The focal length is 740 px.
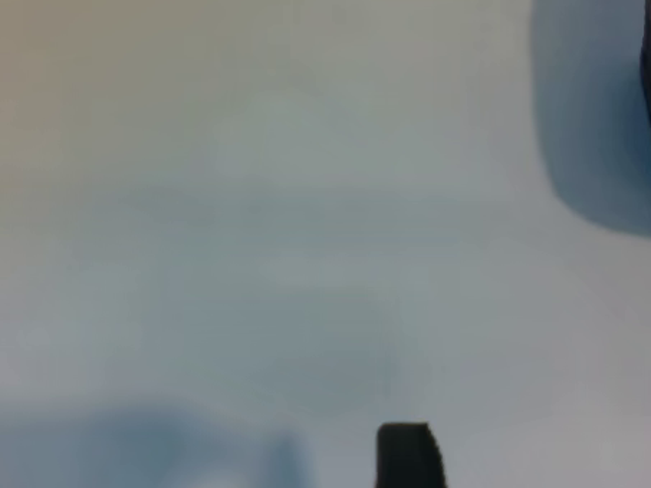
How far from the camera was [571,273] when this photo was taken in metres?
0.323

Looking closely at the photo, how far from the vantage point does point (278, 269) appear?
31.2 cm

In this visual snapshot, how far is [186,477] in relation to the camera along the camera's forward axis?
0.266m

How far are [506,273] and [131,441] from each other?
16.6 cm

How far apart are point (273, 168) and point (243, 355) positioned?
92mm

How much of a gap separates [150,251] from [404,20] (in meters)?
0.188

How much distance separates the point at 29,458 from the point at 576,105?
0.293 meters

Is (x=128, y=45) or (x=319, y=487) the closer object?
(x=319, y=487)

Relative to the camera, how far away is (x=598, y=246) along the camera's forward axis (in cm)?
33.1

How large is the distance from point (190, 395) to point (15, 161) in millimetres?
139

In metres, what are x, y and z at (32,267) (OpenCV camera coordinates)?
(-0.121, 0.010, 0.303)

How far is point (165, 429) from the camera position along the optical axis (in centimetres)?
27.4

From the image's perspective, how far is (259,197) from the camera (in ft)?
1.080

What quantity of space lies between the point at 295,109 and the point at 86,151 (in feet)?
0.327

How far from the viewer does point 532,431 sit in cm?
28.5

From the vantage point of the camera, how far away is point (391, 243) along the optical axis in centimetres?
32.3

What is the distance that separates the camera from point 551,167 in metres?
0.352

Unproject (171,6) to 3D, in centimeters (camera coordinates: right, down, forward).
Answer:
(-8.1, -12.5, 38.5)

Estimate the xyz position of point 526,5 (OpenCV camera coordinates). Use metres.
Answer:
(0.109, -0.130, 0.408)
